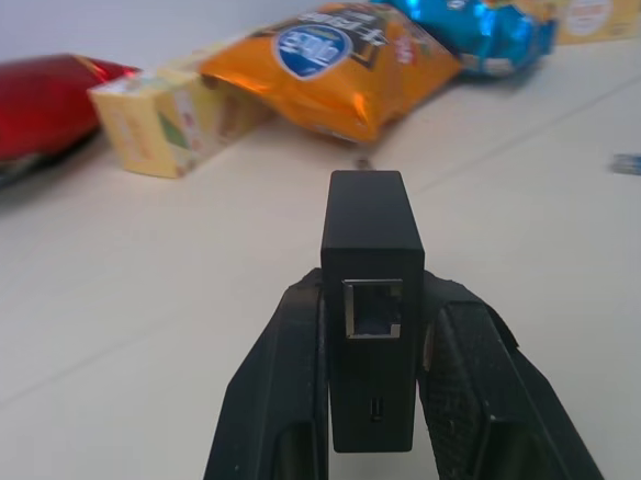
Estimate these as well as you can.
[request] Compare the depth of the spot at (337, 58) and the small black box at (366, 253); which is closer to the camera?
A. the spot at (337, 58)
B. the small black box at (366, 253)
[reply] B. the small black box at (366, 253)
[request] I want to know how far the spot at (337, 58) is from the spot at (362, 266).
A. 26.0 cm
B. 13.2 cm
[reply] A. 26.0 cm
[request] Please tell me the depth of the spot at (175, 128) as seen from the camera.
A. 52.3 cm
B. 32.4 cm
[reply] B. 32.4 cm
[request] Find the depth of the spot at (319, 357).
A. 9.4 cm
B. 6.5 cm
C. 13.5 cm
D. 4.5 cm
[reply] B. 6.5 cm
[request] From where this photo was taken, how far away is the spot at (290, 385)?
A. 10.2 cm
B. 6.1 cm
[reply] B. 6.1 cm
